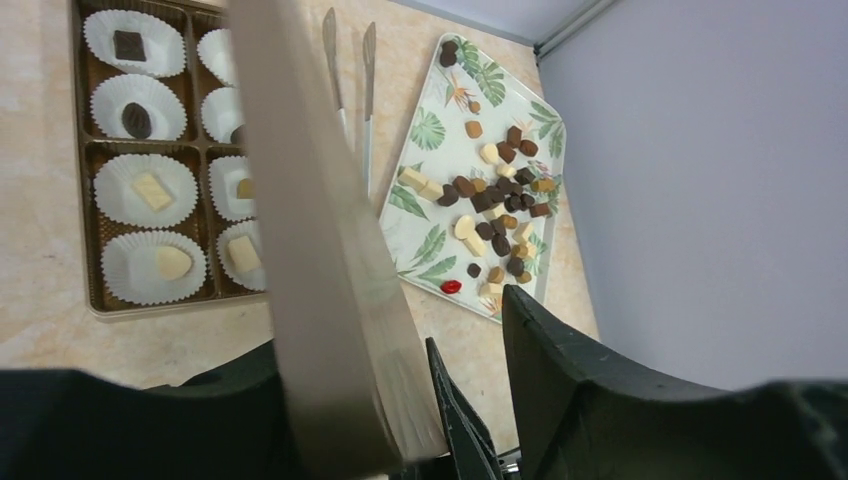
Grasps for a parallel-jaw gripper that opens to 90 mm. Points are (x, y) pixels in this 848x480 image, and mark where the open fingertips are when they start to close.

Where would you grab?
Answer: [[460, 250], [477, 217]]

